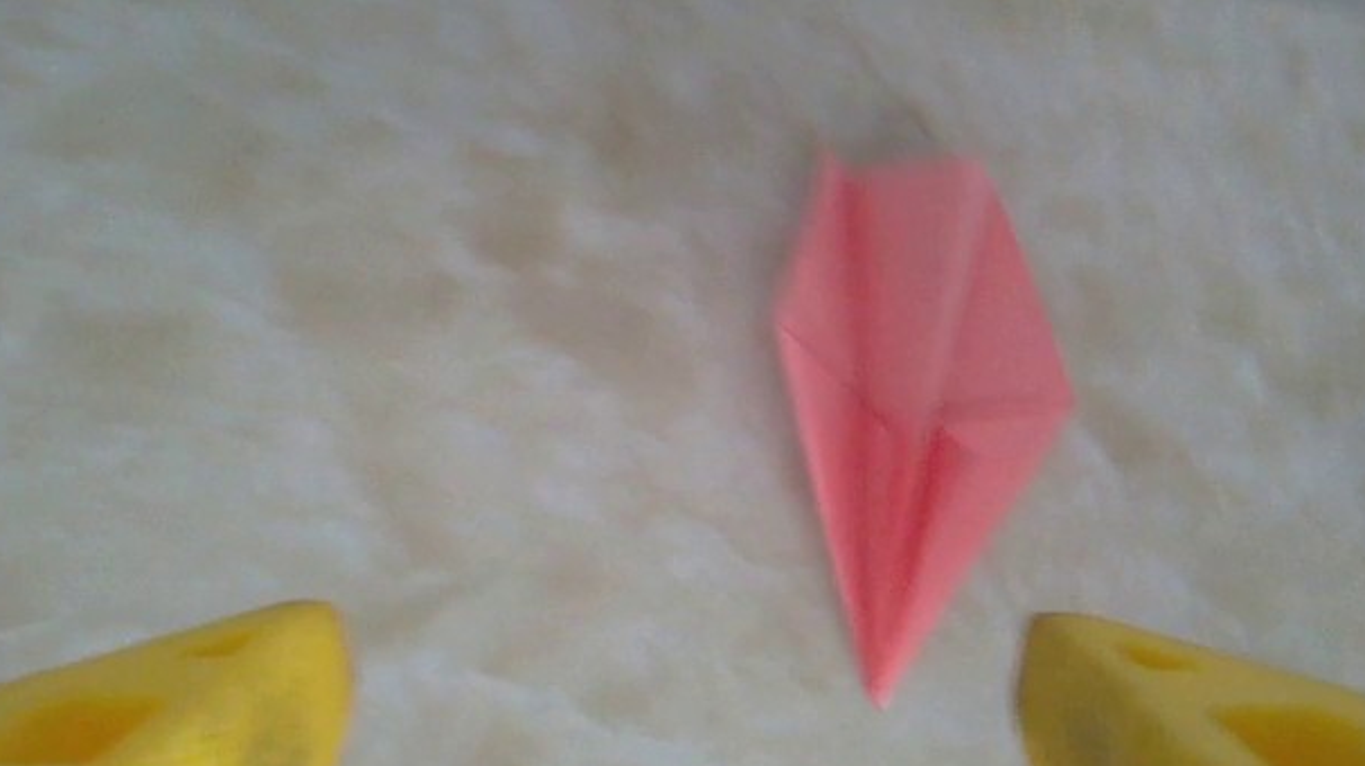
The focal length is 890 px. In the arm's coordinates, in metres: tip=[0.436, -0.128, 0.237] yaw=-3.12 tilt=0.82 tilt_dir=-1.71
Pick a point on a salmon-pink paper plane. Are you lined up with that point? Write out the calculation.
Salmon-pink paper plane: at (929, 384)
Spot straight below the gripper: (575, 653)
Gap right in the picture ≈ 0.124 m
Gap up in the picture ≈ 0.093 m
Picture right, in the arm's axes = (cos(yaw), sin(yaw)) = (cos(-3.12), sin(-3.12)) = (-1.000, -0.022)
Picture up, in the arm's axes = (-sin(yaw), cos(yaw)) = (0.022, -1.000)
Move = gap right × picture right + gap up × picture up = 0.124 × (-1.000, -0.022) + 0.093 × (0.022, -1.000) = (-0.122, -0.096) m
New position = tip + move = (0.436, -0.128) + (-0.122, -0.096) = (0.314, -0.224) m
Length of the move = √((-0.122)² + (-0.096)²) = 0.155 m
Lined up (within 0.02 m)? 0.155 ≥ 0.02, so no
